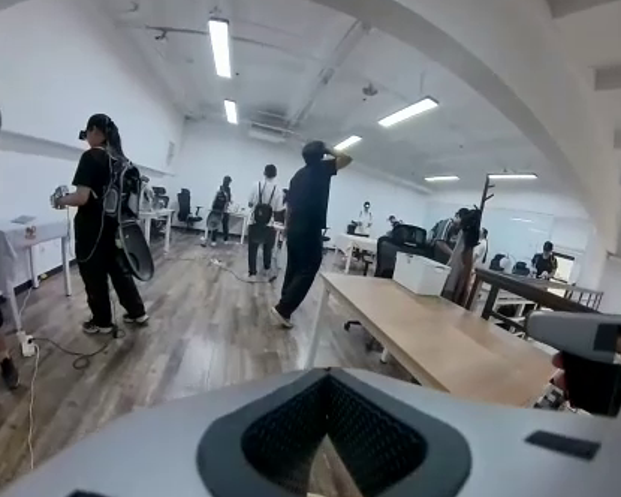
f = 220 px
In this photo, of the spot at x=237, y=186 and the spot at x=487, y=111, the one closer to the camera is the spot at x=487, y=111.
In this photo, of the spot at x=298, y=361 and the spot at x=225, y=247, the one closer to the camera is the spot at x=298, y=361.
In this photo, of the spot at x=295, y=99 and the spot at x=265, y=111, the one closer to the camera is the spot at x=295, y=99.
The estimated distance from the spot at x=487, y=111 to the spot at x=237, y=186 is 5.9 meters.
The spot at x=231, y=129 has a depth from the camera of 5.5 meters.
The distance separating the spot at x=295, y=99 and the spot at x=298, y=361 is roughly 4.9 meters.
